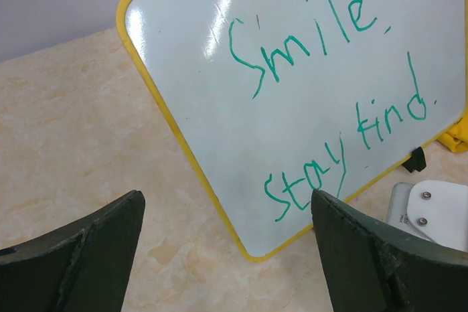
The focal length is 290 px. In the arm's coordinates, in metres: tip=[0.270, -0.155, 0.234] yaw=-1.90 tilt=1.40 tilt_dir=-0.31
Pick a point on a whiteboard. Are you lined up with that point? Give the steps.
Whiteboard: pixel (306, 87)
Where the gripper would land if lowered straight down: (247, 271)
Offset right in the image ≈ 0.067 m
Offset up in the image ≈ 0.136 m
Image right, in the arm's axes = (cos(yaw), sin(yaw)) = (cos(-1.90), sin(-1.90)) = (-0.323, -0.946)
Image up, in the arm's axes = (-sin(yaw), cos(yaw)) = (0.946, -0.323)
Move = offset right × image right + offset up × image up = 0.067 × (-0.323, -0.946) + 0.136 × (0.946, -0.323) = (0.107, -0.107) m
New position = tip + move = (0.270, -0.155) + (0.107, -0.107) = (0.377, -0.262) m
Distance to move = √(0.107² + (-0.107)²) = 0.151 m
Lined up (within 0.02 m)? 0.151 ≥ 0.02, so no
